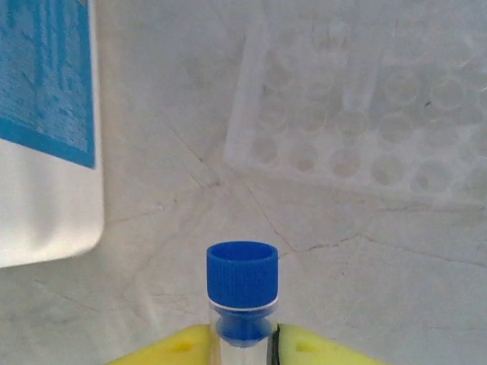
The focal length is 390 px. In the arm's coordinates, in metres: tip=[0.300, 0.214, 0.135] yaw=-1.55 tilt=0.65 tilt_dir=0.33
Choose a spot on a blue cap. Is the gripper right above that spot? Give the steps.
Blue cap: at (243, 268)
Going straight down, the gripper lands at: (243, 346)
Gap right in the picture ≈ 0.005 m
Gap up in the picture ≈ 0.019 m
Picture right, in the arm's axes = (cos(yaw), sin(yaw)) = (cos(-1.55), sin(-1.55)) = (0.021, -1.000)
Picture up, in the arm's axes = (-sin(yaw), cos(yaw)) = (1.000, 0.021)
Move = gap right × picture right + gap up × picture up = 0.005 × (0.021, -1.000) + 0.019 × (1.000, 0.021) = (0.019, -0.005) m
Goal = tip + move = (0.300, 0.214) + (0.019, -0.005) = (0.319, 0.209) m
Length of the move = √(0.019² + (-0.005)²) = 0.01965 m
Lined up (within 0.02 m)? 0.01965 < 0.02, so yes
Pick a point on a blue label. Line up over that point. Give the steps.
Blue label: at (15, 83)
Going straight down, the gripper lands at: (243, 346)
Gap right in the picture ≈ -0.108 m
Gap up in the picture ≈ 0.097 m
Picture right, in the arm's axes = (cos(yaw), sin(yaw)) = (cos(-1.55), sin(-1.55)) = (0.021, -1.000)
Picture up, in the arm's axes = (-sin(yaw), cos(yaw)) = (1.000, 0.021)
Move = gap right × picture right + gap up × picture up = -0.108 × (0.021, -1.000) + 0.097 × (1.000, 0.021) = (0.095, 0.110) m
Goal = tip + move = (0.300, 0.214) + (0.095, 0.110) = (0.395, 0.324) m
Length of the move = √(0.095² + 0.110²) = 0.145 m
Lined up before moving (within 0.02 m)? 0.145 ≥ 0.02, so no
